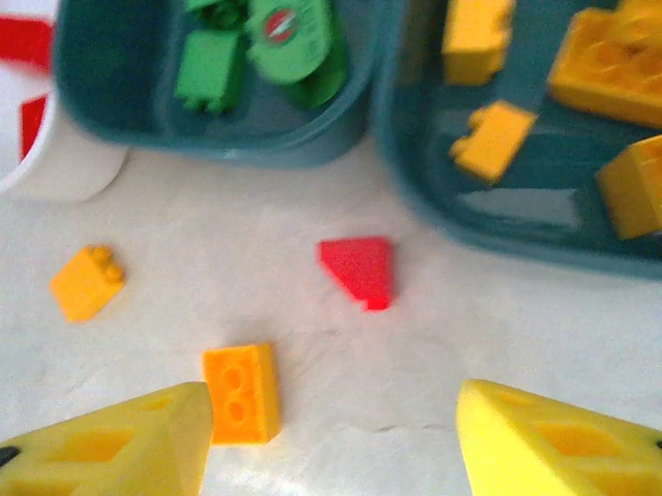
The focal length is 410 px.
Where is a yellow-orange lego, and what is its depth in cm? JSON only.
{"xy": [240, 374], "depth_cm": 20.4}
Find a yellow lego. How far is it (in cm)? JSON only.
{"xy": [90, 279], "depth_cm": 24.7}
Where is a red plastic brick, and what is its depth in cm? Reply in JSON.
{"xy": [357, 262], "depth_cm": 18.1}
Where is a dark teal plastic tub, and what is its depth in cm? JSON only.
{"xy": [545, 214], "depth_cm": 18.5}
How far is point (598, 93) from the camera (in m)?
0.168
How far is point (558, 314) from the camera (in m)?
0.183
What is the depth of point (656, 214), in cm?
14.2
